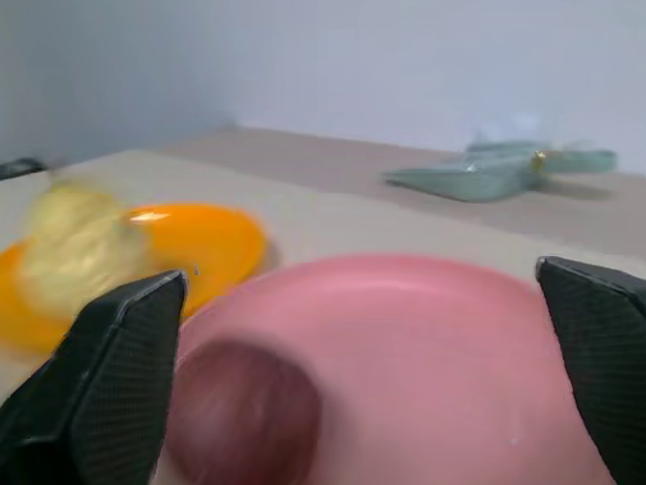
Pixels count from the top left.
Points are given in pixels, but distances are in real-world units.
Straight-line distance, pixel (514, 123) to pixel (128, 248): 41.7 centimeters.
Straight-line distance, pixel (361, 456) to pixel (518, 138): 43.7 centimeters.
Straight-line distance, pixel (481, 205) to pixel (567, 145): 14.4 centimeters.
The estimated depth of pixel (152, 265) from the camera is 29.8 centimeters.
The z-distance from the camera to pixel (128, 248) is 27.5 centimeters.
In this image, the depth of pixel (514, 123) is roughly 52.9 centimeters.
